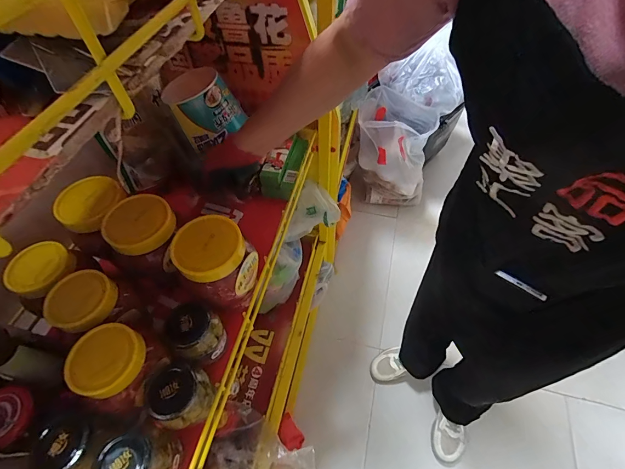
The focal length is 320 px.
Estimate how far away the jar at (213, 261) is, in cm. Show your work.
Endpoints: (215, 214), (215, 305)
Real size ~ 13.6 cm
Size in pixels = 305 - 214 = 91 px
Distance = focal length * real size / size in pixels = 320 * 13.6 / 91 = 47.8 cm
